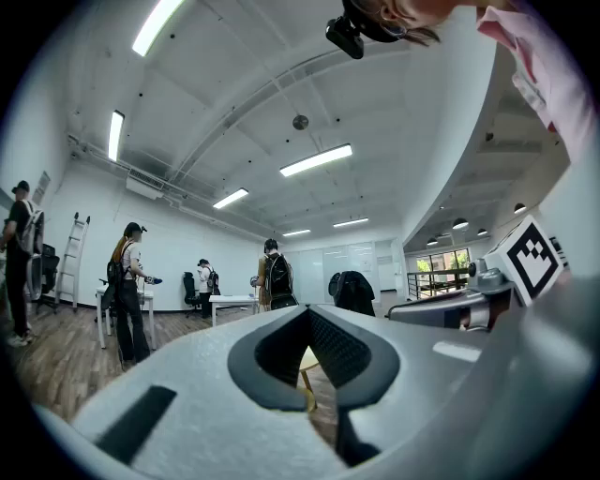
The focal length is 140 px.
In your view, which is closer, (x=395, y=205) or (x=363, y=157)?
(x=363, y=157)

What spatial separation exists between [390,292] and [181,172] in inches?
296.85

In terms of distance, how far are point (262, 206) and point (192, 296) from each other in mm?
3486

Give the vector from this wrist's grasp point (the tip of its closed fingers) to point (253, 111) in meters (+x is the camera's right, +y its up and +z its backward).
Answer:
(-0.735, 1.939, -1.510)

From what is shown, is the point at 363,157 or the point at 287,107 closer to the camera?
the point at 287,107

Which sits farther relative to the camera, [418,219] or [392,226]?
[392,226]

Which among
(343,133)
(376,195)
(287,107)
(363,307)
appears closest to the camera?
(363,307)

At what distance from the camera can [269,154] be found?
2690 mm

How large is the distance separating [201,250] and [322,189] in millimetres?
4023

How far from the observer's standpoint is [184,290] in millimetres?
2943

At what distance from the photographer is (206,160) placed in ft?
8.52

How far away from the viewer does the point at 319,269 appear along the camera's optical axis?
18.321ft

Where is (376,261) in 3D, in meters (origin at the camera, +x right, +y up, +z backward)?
(2.676, -0.844, -4.764)

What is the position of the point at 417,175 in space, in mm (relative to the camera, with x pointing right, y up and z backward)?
(2320, 1256, -2257)

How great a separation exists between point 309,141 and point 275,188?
1799mm

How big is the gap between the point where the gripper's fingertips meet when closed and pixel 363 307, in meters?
1.52

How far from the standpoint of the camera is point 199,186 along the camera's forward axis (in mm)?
3354

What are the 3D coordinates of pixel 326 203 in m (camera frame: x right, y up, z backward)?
(0.847, 1.197, -4.853)

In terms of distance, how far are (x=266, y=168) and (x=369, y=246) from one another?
170.65 inches

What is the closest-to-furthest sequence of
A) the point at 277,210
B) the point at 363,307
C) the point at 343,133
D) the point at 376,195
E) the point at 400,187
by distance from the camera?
1. the point at 363,307
2. the point at 343,133
3. the point at 400,187
4. the point at 376,195
5. the point at 277,210

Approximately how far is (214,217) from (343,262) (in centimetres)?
466.0

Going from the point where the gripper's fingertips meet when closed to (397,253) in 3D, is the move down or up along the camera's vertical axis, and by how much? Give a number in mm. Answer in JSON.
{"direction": "down", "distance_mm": 519}

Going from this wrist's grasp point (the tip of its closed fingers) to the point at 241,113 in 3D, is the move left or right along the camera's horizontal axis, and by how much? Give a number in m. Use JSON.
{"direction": "left", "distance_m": 0.973}

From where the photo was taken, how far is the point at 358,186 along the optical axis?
12.711 ft

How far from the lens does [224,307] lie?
3.82 metres

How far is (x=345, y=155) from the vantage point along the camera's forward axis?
1803mm

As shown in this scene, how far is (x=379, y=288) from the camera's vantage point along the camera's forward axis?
4493 mm
